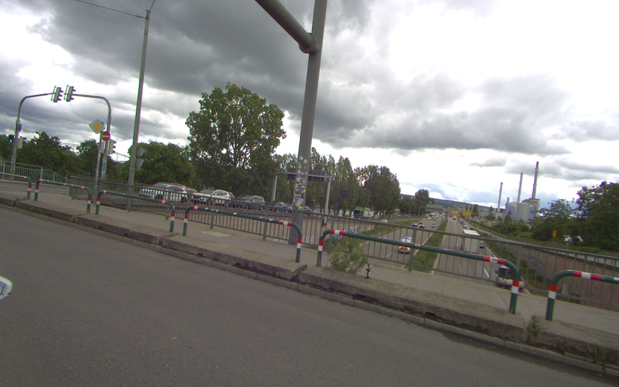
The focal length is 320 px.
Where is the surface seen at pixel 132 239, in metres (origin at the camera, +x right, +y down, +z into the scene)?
(-4.14, 0.84, 7.40)

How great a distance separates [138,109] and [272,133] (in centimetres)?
3420

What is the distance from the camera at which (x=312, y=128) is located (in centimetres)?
926

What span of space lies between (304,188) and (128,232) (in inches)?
182

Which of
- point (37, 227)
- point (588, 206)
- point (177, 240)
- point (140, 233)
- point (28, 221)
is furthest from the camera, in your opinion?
point (588, 206)

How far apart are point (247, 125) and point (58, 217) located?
142ft

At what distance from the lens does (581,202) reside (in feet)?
208

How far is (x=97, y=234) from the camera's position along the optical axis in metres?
7.91

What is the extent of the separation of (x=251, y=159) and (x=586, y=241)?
205 feet

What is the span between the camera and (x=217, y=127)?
4803 centimetres

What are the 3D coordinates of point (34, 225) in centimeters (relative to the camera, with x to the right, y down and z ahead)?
(-706, 56, 812)

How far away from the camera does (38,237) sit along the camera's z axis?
675 centimetres

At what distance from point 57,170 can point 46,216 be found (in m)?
28.1

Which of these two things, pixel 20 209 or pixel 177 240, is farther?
pixel 20 209

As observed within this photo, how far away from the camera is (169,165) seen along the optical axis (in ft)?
128

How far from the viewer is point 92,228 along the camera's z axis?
8.11 m

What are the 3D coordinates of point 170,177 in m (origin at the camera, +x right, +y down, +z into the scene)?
(-17.04, -2.90, 38.63)

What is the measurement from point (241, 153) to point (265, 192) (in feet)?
44.8

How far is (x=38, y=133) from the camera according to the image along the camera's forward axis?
29.1 meters

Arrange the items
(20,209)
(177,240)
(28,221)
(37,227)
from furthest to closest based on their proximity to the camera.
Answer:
(20,209)
(28,221)
(37,227)
(177,240)

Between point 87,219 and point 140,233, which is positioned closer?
point 140,233

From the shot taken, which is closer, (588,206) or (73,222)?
(73,222)

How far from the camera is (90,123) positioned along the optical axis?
1232 centimetres
